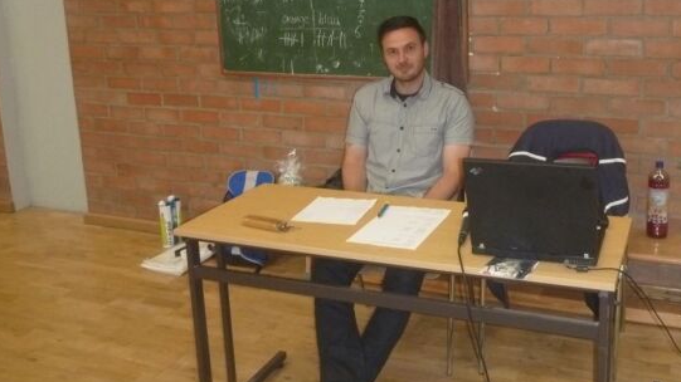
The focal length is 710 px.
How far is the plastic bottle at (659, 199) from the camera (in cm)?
287.8
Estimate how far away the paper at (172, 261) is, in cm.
371.4
